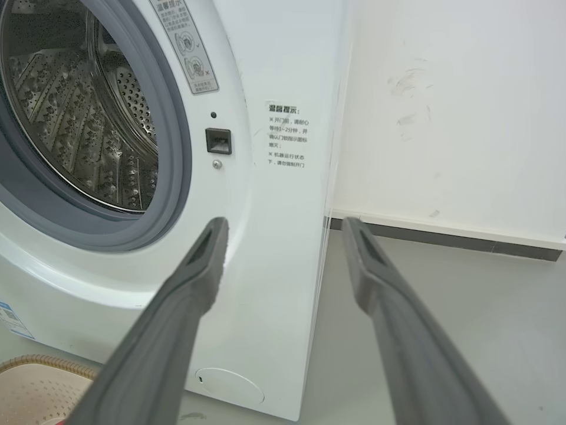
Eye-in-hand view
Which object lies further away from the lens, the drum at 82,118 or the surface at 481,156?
That's the surface at 481,156.
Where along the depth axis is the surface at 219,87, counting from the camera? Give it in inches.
9.1 inches or so.
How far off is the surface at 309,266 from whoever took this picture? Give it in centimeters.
Depth: 28.3 centimeters.
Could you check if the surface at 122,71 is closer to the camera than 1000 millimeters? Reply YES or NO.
YES
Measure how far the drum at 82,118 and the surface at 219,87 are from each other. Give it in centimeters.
Approximately 56.7 centimeters.
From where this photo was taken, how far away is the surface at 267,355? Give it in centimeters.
38.3 centimeters.
